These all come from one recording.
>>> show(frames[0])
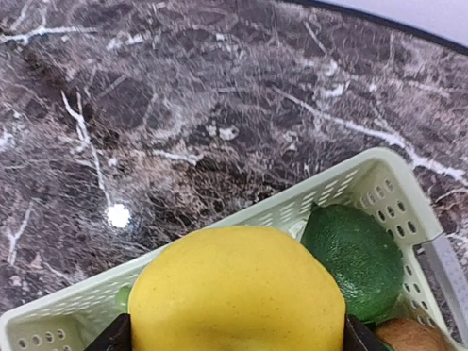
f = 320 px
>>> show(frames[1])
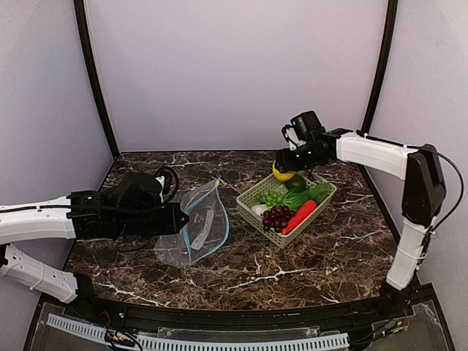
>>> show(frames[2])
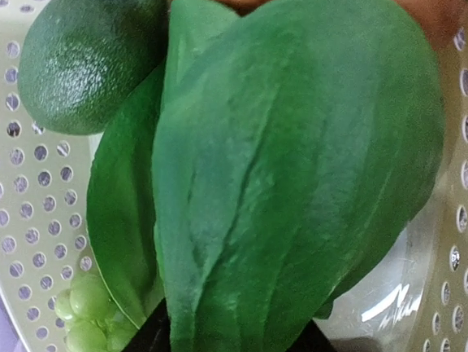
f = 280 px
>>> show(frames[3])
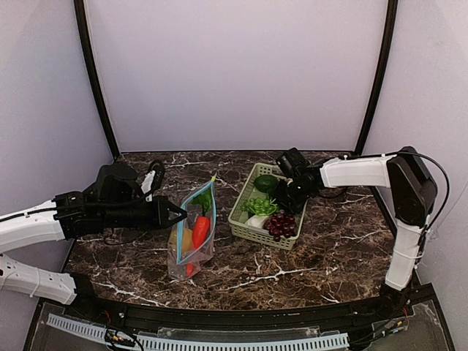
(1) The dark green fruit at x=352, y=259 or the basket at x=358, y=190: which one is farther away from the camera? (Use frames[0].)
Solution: basket
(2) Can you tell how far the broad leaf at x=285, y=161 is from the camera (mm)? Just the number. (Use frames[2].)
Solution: 50
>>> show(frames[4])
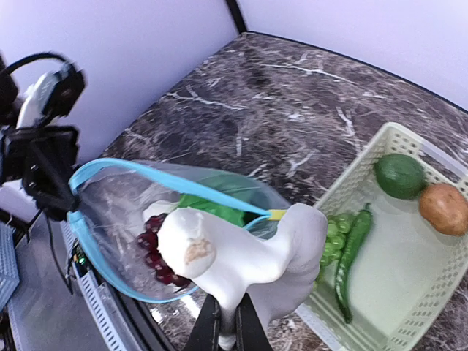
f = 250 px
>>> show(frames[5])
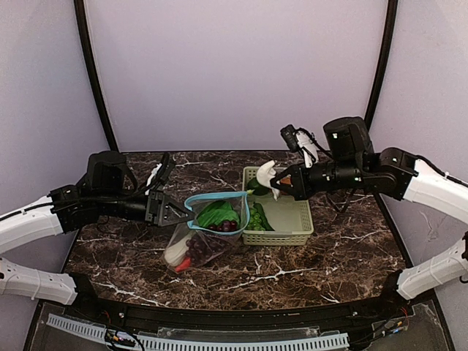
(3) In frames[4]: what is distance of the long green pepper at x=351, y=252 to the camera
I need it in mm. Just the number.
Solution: 302
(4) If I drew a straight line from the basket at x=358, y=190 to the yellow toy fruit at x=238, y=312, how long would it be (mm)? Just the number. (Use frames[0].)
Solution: 165
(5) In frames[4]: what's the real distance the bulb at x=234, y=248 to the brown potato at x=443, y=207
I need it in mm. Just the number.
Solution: 343
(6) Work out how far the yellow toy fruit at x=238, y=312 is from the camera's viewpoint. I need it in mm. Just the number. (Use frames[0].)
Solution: 79
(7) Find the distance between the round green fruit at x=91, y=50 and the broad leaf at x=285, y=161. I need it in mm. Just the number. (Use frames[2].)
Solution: 77
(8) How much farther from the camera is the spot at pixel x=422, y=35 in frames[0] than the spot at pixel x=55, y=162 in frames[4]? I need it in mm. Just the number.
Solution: 93
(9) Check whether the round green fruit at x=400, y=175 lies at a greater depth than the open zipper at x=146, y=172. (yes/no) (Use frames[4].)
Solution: Yes
